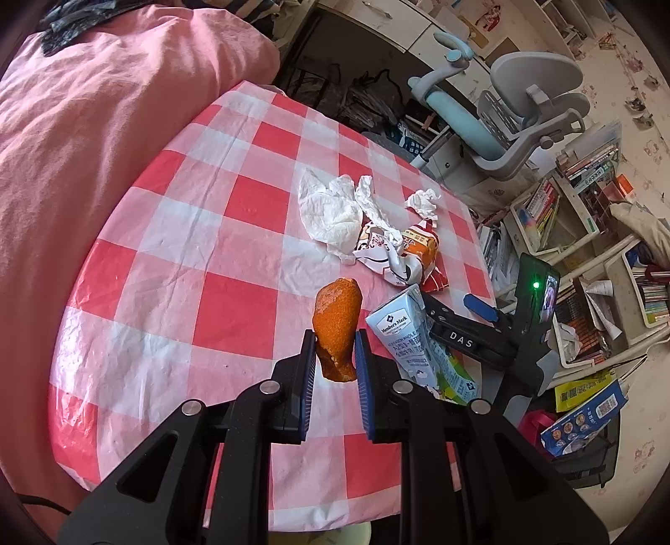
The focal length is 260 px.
is the spot at pixel (126,379) more distant from the lens than the spot at pixel (243,315)
Write 1 for yes and 0 for no.
0

i need the depth for the spot at pixel (447,286)
[cm] Use a full sentence.
The picture puts the spot at pixel (447,286) at a depth of 31.7 cm.

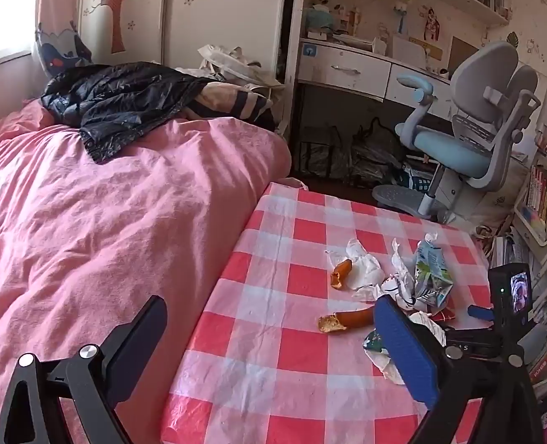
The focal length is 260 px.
is the spot at pixel (245,397) more distant from the lens than the spot at pixel (341,268)
Write 1 for yes and 0 for no.
0

i need the depth for the spot at pixel (390,64)
[cm] Use a full sentence.
The picture puts the spot at pixel (390,64) at a depth of 89.9 cm.

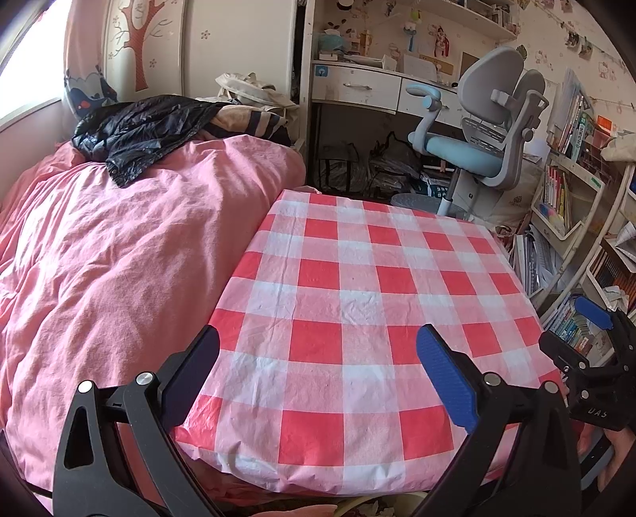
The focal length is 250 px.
is the spot at pixel (231,259) more distant from the lens than the spot at pixel (260,425)
Write 1 for yes and 0 for no.
1

i need the depth for the spot at pixel (319,179)
[cm] Use a full sentence.
The picture puts the spot at pixel (319,179) at a depth of 142.4 cm.

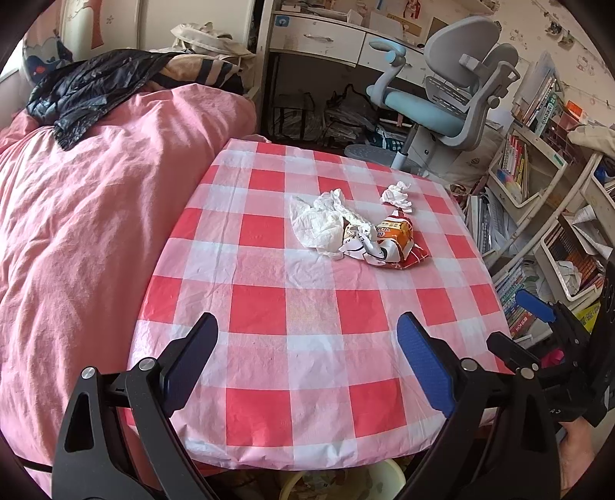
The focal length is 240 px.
is the spot at pixel (345,90) more distant from the lens than the spot at pixel (189,136)
Write 1 for yes and 0 for no.
1

i need the depth for the spot at pixel (449,124)
[cm] Use a full sentence.
The picture puts the spot at pixel (449,124) at a depth of 57.4 cm.

